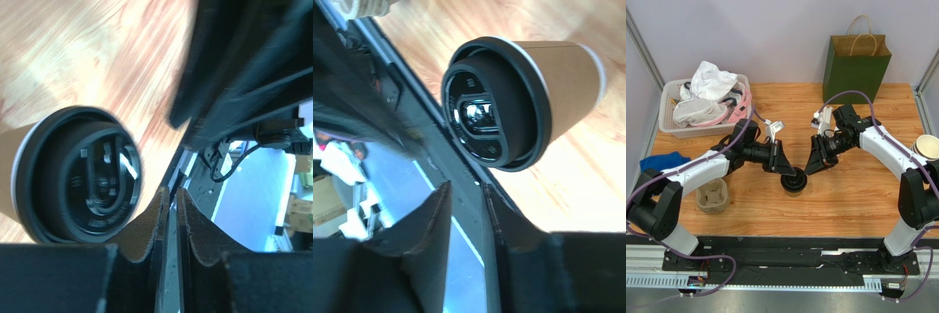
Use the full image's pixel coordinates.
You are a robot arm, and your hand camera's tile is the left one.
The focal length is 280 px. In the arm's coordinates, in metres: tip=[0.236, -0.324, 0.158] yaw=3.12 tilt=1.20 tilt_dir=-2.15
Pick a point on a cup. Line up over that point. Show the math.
Cup: pixel (59, 176)
Spot straight below the gripper: (120, 190)
Error right in the picture ≈ -0.044 m
Error up in the picture ≈ 0.010 m
Picture right, in the arm's axes = (cos(yaw), sin(yaw)) = (cos(3.12), sin(3.12)) = (-1.000, 0.022)
Picture up, in the arm's axes = (-sin(yaw), cos(yaw)) = (-0.022, -1.000)
Move = error right · picture right + error up · picture up = -0.044 · (-1.000, 0.022) + 0.010 · (-0.022, -1.000) = (0.044, -0.011) m
Goal = tip + move = (0.236, -0.324) + (0.044, -0.011) = (0.280, -0.335) m
Distance to move = √(0.044² + (-0.011)²) = 0.045 m
Lined up to begin with (within 0.02 m)? 0.045 ≥ 0.02, so no
